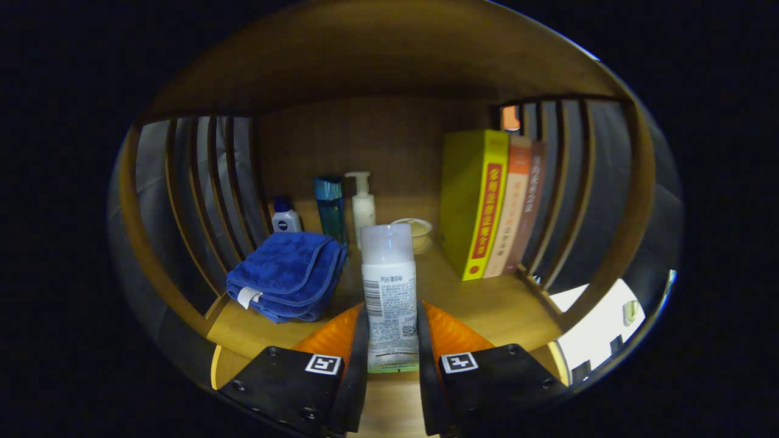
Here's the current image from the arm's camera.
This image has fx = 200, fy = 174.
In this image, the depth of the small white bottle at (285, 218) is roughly 16 inches.
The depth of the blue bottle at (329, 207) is 16 inches.
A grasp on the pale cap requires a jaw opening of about 1 inch.
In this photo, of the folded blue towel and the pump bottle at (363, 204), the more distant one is the pump bottle.
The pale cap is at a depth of 4 inches.
